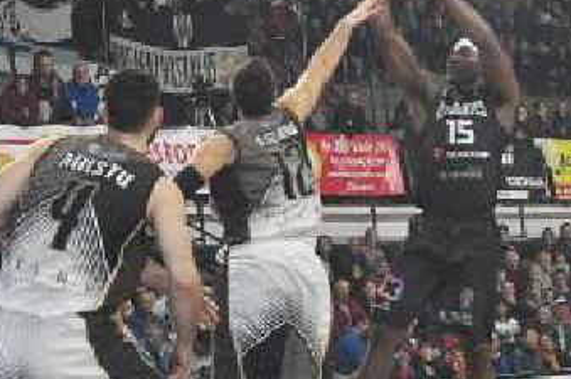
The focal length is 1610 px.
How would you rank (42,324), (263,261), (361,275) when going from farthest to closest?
1. (361,275)
2. (263,261)
3. (42,324)

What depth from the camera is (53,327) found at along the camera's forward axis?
5.98 metres

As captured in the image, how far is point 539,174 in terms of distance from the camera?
2264 centimetres

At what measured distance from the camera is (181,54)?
2103 cm

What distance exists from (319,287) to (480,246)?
1285 millimetres

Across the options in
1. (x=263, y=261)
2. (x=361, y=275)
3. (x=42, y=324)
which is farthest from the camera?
(x=361, y=275)

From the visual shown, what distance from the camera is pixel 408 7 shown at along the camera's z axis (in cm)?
2718

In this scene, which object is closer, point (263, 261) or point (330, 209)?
point (263, 261)

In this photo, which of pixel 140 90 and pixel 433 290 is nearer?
pixel 140 90

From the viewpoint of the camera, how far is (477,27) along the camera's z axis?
27.3ft

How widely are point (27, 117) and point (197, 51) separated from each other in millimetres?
4192

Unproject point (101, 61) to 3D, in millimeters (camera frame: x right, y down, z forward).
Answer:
(-2372, -1655, 20739)

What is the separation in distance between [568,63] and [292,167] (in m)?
21.0

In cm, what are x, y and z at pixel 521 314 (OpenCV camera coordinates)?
(293, 155, 2014)

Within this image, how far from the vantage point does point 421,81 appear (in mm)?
8582

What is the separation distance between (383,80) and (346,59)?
89 cm

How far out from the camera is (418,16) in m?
27.0

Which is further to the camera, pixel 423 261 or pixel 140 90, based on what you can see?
pixel 423 261

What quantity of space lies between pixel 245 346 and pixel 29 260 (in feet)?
6.82

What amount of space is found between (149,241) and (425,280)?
2.75 metres

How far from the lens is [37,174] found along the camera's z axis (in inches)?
240

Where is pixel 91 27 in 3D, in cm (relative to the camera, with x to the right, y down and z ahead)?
(-254, -212, 2104)

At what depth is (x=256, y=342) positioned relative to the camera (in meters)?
7.90
